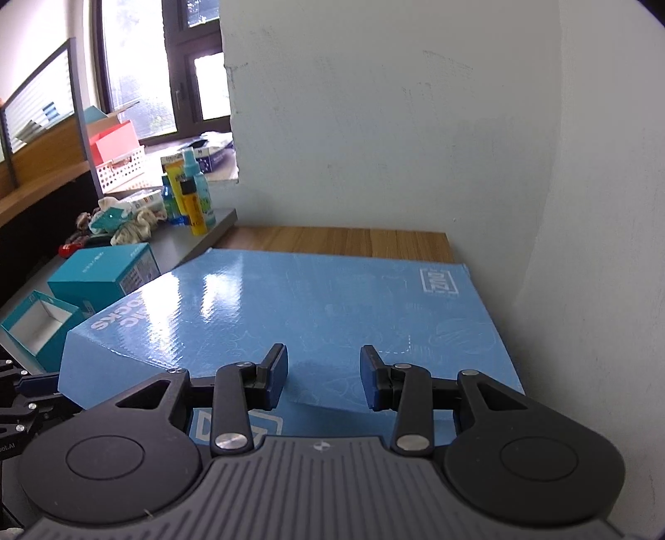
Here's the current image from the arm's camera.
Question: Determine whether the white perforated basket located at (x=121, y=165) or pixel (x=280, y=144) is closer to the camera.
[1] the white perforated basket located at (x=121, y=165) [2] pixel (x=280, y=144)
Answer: [2] pixel (x=280, y=144)

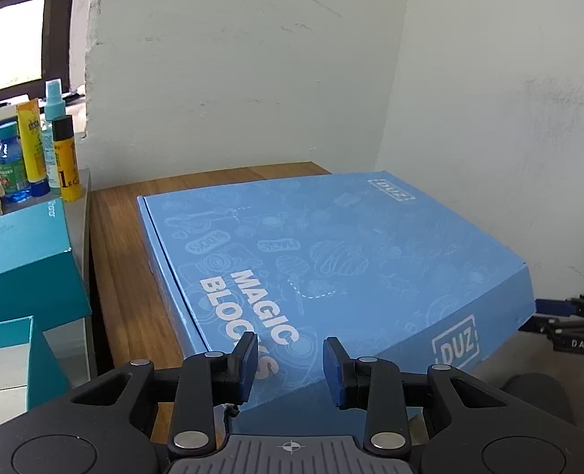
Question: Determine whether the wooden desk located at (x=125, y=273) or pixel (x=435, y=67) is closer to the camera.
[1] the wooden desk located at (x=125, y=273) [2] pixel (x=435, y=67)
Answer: [1] the wooden desk located at (x=125, y=273)

